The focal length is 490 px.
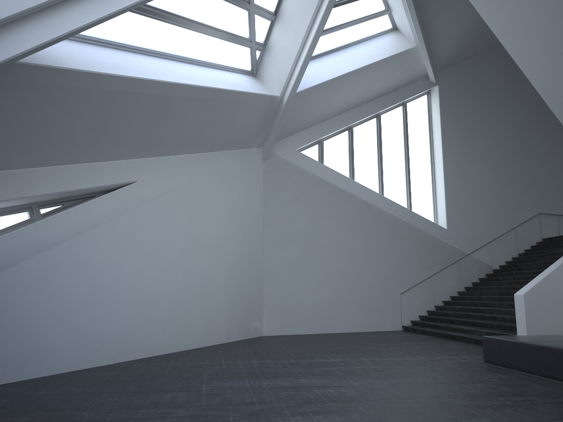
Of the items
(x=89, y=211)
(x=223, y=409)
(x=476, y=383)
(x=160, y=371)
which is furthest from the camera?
(x=89, y=211)

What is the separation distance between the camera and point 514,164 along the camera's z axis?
2078 centimetres

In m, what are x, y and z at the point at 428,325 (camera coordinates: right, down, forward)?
(4.80, 3.74, 15.97)

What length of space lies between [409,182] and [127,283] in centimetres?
1249

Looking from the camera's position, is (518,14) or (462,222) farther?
(462,222)

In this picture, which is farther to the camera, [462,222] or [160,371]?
[462,222]

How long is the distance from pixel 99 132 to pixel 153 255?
2.91m

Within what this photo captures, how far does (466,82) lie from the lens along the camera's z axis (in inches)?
801

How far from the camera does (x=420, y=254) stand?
17982mm

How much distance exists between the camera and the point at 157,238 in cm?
1063

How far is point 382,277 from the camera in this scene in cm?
1715

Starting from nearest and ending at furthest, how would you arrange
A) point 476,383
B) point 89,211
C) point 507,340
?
1. point 476,383
2. point 507,340
3. point 89,211

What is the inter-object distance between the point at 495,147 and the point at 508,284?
662cm

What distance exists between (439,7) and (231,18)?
793 centimetres

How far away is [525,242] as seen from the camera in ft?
66.6

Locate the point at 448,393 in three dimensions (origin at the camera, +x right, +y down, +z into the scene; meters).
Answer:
(2.19, 2.39, 6.39)

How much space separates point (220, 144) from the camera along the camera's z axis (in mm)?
13330

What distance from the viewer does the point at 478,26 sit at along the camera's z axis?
18.8 metres

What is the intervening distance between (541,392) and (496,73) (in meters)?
18.0

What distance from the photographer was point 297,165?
54.0 feet

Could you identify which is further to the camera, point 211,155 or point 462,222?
point 462,222

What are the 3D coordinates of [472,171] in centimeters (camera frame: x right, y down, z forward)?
(769, -161, 1969)

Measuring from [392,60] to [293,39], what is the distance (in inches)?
201
